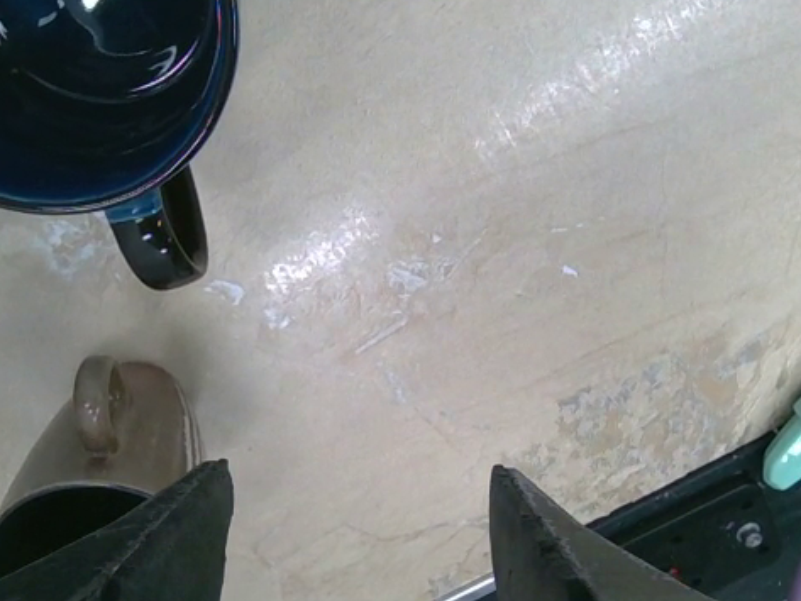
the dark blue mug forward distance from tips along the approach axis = 0.136m.
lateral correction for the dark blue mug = Left by 0.107m.
